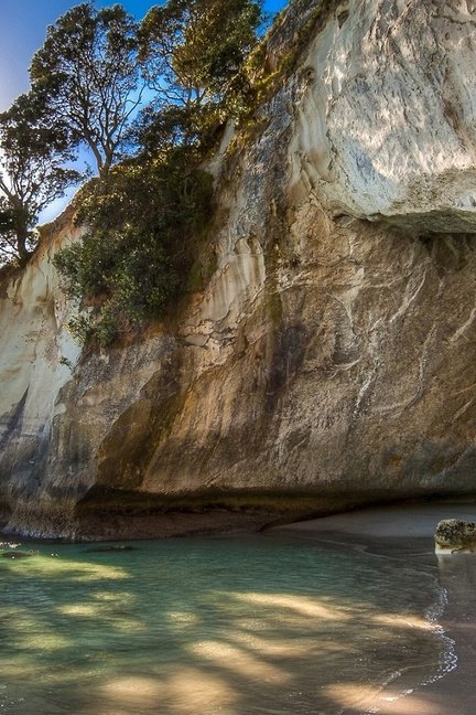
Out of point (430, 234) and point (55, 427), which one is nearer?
point (430, 234)

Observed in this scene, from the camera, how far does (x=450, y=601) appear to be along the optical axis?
9307 mm

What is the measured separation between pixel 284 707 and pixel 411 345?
40.7 feet

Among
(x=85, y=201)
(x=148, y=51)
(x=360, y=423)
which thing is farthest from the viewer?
(x=148, y=51)

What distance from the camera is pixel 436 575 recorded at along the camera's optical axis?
37.5ft

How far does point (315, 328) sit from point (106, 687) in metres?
12.1

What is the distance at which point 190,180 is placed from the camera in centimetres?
1938

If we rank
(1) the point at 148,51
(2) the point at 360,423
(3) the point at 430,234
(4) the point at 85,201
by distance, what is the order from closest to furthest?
(3) the point at 430,234, (2) the point at 360,423, (4) the point at 85,201, (1) the point at 148,51

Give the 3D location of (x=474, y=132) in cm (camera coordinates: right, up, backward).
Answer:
(341, 325, -982)

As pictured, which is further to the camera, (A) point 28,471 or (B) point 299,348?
(A) point 28,471

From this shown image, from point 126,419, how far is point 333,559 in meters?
7.64

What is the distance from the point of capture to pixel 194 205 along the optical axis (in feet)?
61.8

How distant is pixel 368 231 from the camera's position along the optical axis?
617 inches

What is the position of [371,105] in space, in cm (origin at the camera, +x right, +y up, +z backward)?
(236, 445, -1187)

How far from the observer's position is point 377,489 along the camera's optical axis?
19675 millimetres

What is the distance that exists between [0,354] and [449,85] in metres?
21.1

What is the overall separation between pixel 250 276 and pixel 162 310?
292cm

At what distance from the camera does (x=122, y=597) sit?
11.0m

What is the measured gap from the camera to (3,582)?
13082mm

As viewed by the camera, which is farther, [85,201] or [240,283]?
[85,201]

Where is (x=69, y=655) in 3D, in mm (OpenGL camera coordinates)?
(-1871, -3298, -7625)

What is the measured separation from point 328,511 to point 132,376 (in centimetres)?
724

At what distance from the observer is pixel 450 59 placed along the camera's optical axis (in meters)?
9.74
